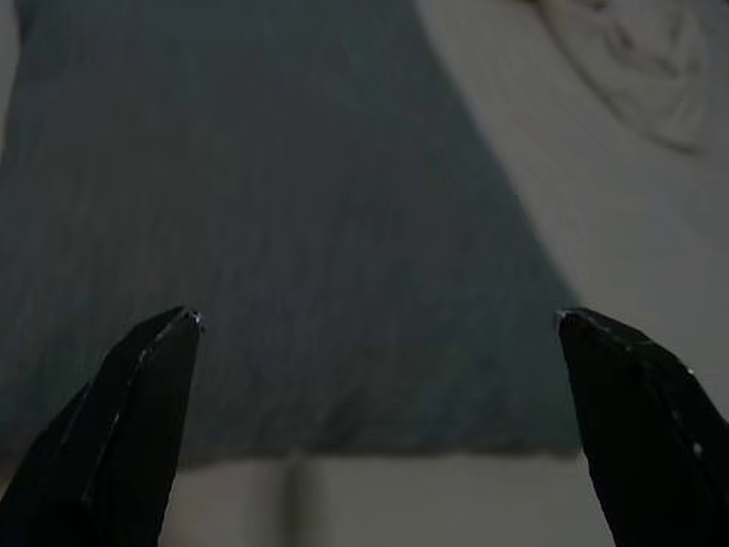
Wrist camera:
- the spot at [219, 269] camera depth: 210 mm
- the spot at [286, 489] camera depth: 240 mm
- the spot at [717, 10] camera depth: 887 mm
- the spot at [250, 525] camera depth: 234 mm
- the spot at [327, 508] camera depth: 244 mm
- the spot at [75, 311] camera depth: 184 mm
